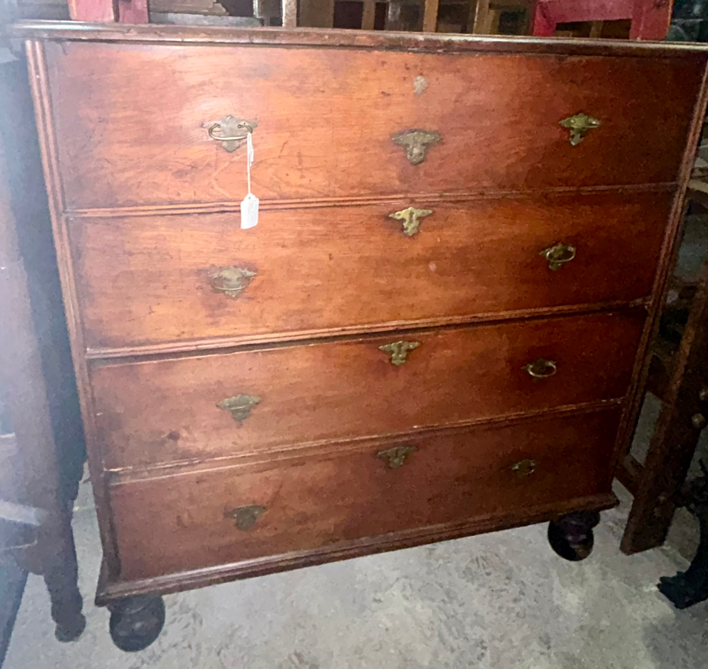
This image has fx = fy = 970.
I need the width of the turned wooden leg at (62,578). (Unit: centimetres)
5.9
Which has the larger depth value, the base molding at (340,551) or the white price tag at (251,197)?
base molding
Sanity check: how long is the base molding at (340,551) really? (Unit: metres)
0.994
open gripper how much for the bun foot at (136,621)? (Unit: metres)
0.119
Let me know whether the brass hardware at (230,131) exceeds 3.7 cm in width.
Yep.
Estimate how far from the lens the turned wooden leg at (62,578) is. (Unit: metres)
1.723
